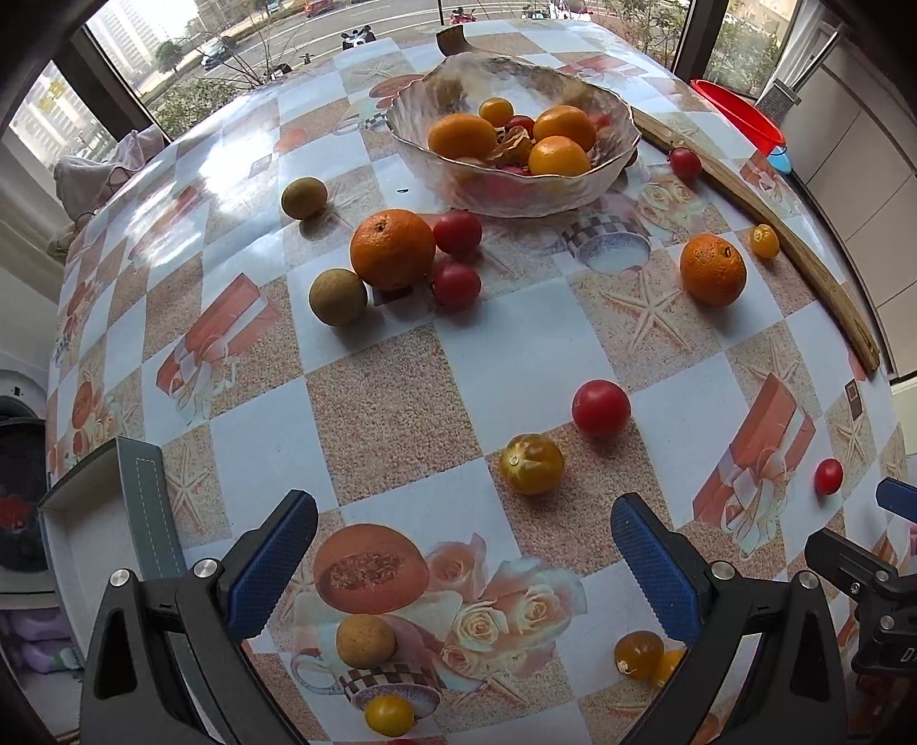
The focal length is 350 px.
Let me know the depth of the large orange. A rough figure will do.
137 millimeters
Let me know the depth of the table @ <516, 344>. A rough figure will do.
151 millimeters
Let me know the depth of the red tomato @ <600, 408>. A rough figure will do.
125 millimeters
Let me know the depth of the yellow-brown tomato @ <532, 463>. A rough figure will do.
120 millimeters
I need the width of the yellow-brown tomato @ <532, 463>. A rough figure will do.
23 millimeters
